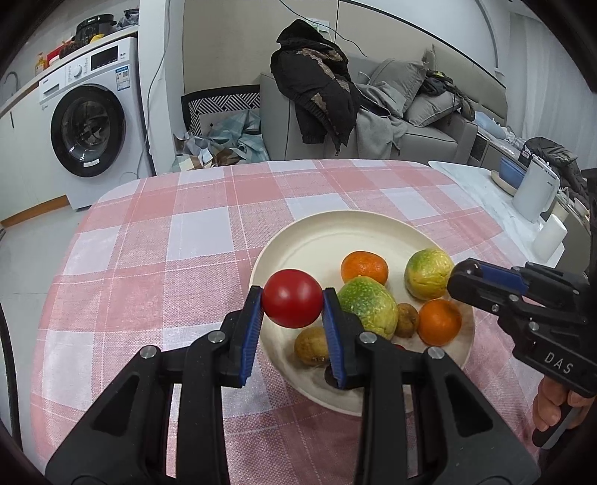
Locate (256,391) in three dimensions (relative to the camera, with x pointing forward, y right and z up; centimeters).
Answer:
(12.7, -2.4, -10.6)

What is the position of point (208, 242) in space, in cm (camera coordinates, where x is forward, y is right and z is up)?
(22.5, -8.6, -0.9)

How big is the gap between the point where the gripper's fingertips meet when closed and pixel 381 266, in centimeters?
8.1

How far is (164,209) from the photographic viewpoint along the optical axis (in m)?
0.261

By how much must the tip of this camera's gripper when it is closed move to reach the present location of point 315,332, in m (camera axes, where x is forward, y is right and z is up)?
(0.004, 0.015, -0.028)

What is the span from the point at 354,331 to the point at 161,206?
0.908 feet

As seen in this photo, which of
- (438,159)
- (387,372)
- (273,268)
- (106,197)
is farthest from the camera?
(438,159)

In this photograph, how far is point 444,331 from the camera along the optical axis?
13.3cm

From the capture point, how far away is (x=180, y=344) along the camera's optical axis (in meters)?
0.144

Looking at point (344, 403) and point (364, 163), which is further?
point (364, 163)

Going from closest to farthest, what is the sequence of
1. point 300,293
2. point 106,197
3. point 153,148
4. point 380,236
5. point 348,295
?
point 300,293 → point 348,295 → point 380,236 → point 106,197 → point 153,148

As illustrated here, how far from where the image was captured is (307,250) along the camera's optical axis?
0.213 m

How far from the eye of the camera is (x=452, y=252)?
0.776 ft

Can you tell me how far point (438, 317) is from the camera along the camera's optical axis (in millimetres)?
138

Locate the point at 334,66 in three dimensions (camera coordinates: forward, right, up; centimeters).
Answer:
(79.3, 18.2, 72.9)

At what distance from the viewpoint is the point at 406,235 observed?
0.223 meters

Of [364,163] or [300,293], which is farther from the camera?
[364,163]

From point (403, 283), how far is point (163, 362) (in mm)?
200

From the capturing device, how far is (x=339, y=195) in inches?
12.03

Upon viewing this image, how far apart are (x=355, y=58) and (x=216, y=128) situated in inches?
43.08

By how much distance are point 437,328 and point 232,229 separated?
0.710ft

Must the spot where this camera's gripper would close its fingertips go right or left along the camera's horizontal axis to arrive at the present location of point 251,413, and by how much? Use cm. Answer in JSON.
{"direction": "left", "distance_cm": 2.7}

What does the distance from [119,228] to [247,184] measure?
0.607 ft

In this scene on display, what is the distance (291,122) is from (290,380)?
34.50 inches

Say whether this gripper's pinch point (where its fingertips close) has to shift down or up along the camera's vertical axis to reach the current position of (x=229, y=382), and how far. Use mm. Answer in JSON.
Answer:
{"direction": "down", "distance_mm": 17}

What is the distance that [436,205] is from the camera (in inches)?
12.37

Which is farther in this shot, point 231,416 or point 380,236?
point 380,236
